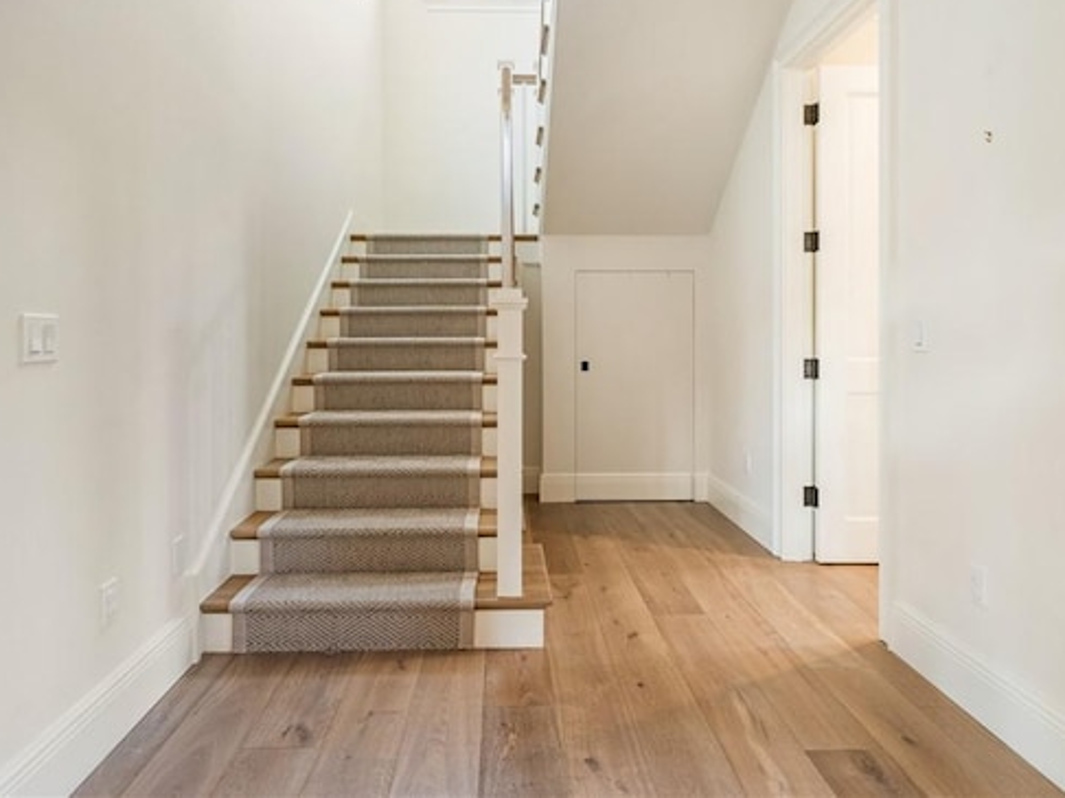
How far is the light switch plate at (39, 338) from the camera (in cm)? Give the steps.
Edges: (39, 312), (39, 363)
Real span ≈ 10.8 cm
Apparent span = 363 - 312 = 51 px
Focal length ≈ 730 px
Distance = focal length · real span / apparent span = 730 · 10.8 / 51 = 154.6 cm
